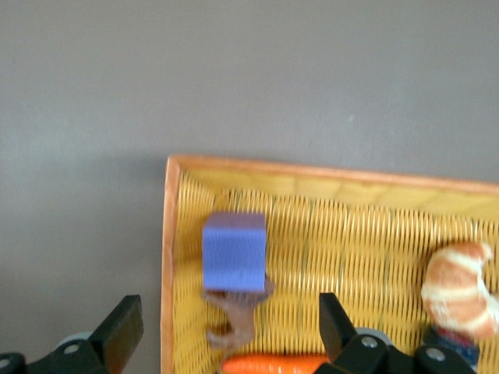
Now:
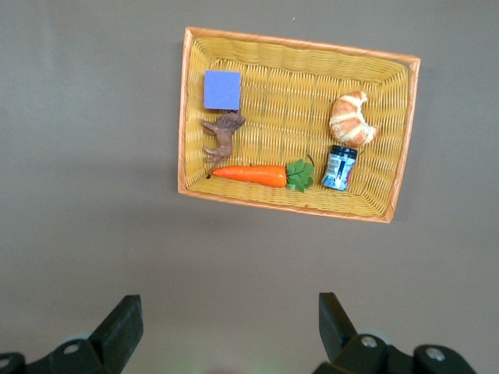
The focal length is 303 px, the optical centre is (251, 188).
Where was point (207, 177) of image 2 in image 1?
[215, 372]
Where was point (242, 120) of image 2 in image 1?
[269, 290]
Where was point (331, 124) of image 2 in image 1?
[428, 299]
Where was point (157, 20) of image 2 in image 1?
[132, 127]
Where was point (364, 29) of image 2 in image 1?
[474, 129]
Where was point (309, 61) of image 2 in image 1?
[387, 196]
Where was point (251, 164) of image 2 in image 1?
[285, 351]
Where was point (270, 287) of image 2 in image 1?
out of view
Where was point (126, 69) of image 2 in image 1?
[88, 200]
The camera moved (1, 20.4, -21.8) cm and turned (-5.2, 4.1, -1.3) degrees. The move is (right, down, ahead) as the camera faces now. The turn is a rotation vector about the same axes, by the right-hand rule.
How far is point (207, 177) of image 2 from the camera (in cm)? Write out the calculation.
Same point in image 1: (215, 372)
Lens distortion: small
Without the rotation = (215, 372) rotated by (5.2, -4.1, 1.3) degrees = (191, 337)
Disparity in y = 337 - 177 = 160 px
Pixels from centre = 337 - 188 = 149 px
Depth = (focal length * move down - pixels from centre * move ahead) / disparity = (303 * 20.4 - 149 * (-21.8)) / 160 = (6181.2 - (-3248.2)) / 160 = 9429.4 / 160 = 58.9 cm
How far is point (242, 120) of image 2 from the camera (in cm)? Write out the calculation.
Same point in image 1: (269, 290)
Lens distortion: small
Without the rotation = (269, 290) rotated by (5.2, -4.1, 1.3) degrees = (245, 260)
Disparity in y = 260 - 120 = 140 px
Pixels from centre = 260 - 188 = 72 px
Depth = (focal length * move down - pixels from centre * move ahead) / disparity = (303 * 20.4 - 72 * (-21.8)) / 140 = (6181.2 - (-1569.6)) / 140 = 7750.8 / 140 = 55.4 cm
